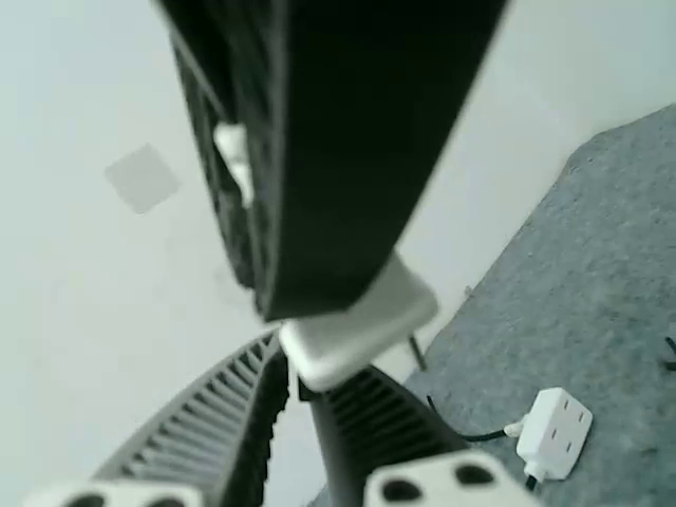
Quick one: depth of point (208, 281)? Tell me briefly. It's 19.6 inches away.
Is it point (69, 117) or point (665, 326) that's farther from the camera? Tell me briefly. Farther: point (69, 117)
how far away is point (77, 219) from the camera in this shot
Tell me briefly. It's roughly 18.4 inches from the lens.
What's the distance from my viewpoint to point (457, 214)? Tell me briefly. Depth: 24.6 inches.
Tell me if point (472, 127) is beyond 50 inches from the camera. No
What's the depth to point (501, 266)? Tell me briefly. Around 23.6 inches.
